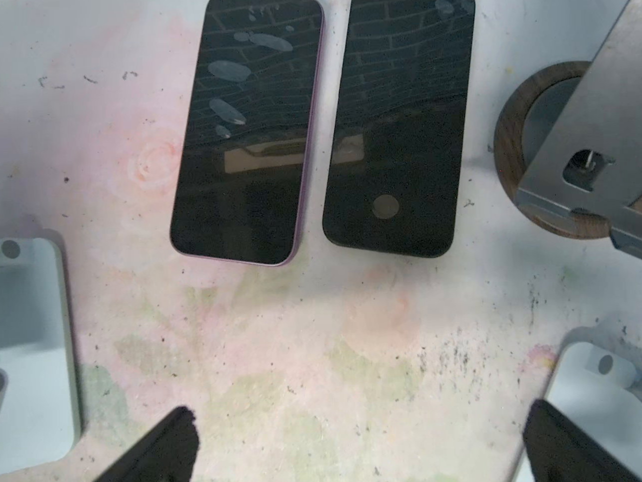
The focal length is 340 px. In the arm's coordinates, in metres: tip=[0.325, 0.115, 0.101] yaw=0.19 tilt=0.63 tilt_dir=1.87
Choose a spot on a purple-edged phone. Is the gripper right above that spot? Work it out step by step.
Purple-edged phone: at (244, 133)
Spot straight below the gripper: (365, 355)
Gap right in the picture ≈ -0.067 m
Gap up in the picture ≈ 0.114 m
Picture right, in the arm's axes = (cos(yaw), sin(yaw)) = (cos(0.19), sin(0.19)) = (0.982, 0.189)
Picture up, in the arm's axes = (-sin(yaw), cos(yaw)) = (-0.189, 0.982)
Move = gap right * picture right + gap up * picture up = -0.067 * (0.982, 0.189) + 0.114 * (-0.189, 0.982) = (-0.087, 0.099) m
Target = tip + move = (0.325, 0.115) + (-0.087, 0.099) = (0.238, 0.214) m
Distance to move = sqrt((-0.087)^2 + 0.099^2) = 0.132 m
Lined up (within 0.02 m)? 0.132 >= 0.02, so no
